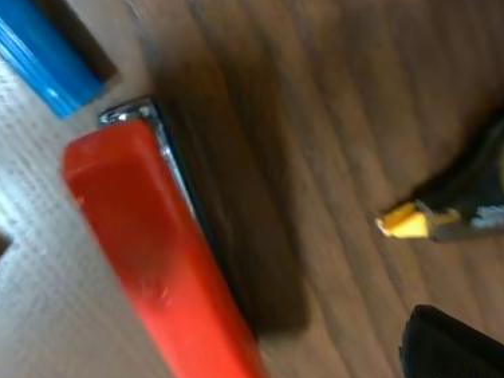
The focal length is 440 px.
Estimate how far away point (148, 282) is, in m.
0.097
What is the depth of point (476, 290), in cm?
14.2
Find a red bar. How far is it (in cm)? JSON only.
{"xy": [118, 176], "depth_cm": 8.5}
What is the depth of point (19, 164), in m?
0.127
